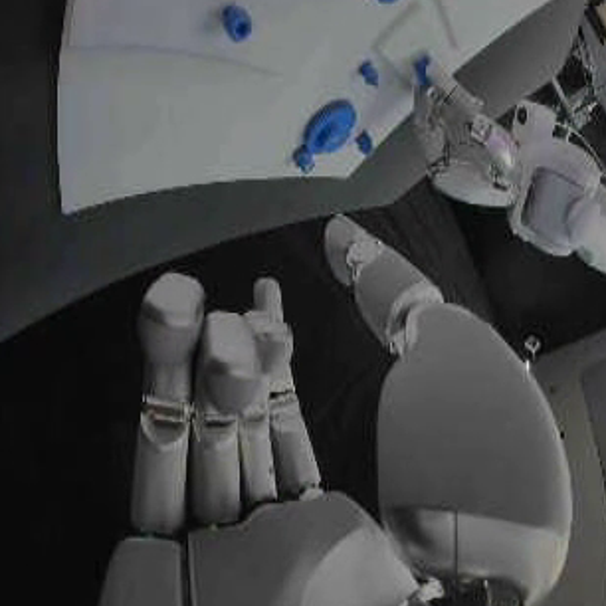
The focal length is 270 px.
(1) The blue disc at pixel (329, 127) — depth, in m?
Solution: 0.25
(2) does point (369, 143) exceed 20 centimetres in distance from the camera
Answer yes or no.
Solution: yes
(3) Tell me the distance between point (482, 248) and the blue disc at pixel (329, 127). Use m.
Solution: 2.77
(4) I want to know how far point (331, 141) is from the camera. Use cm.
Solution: 26
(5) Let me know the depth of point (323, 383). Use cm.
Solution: 77
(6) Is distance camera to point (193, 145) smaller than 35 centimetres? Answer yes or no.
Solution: yes
